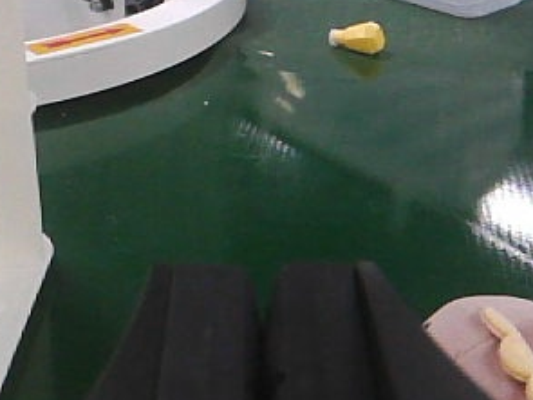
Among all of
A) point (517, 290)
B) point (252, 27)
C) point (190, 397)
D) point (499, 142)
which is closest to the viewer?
point (190, 397)

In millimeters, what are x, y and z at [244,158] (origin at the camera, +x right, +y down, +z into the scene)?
(-13, -25, 548)

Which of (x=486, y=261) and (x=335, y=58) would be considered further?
(x=335, y=58)

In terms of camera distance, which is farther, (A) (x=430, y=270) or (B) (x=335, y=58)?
(B) (x=335, y=58)

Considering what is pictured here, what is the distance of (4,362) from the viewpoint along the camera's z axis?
371 millimetres

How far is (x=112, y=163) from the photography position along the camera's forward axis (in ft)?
1.764

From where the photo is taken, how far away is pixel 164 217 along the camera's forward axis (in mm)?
486

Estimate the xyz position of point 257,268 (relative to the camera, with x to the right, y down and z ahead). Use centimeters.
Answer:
(-0.4, 3.3, 44.8)

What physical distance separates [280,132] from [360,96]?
0.080m

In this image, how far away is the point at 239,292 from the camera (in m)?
0.107

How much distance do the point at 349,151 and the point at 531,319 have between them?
26.3 centimetres

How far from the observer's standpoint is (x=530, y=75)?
67.3 centimetres

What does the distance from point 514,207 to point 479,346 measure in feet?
0.733

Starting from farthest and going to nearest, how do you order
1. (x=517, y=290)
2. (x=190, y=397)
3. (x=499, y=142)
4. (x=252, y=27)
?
(x=252, y=27)
(x=499, y=142)
(x=517, y=290)
(x=190, y=397)

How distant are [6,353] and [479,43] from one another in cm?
49.1

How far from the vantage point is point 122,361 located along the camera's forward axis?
0.099 metres

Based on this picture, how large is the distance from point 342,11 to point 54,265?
0.445 meters

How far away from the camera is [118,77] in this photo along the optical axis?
2.098 ft

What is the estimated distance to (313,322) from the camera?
103mm

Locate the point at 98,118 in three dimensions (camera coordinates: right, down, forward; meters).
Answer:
(-0.111, -0.054, 0.592)

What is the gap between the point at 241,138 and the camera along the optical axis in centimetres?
57.1

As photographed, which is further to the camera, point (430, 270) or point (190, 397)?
point (430, 270)

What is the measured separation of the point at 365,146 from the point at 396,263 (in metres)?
0.127
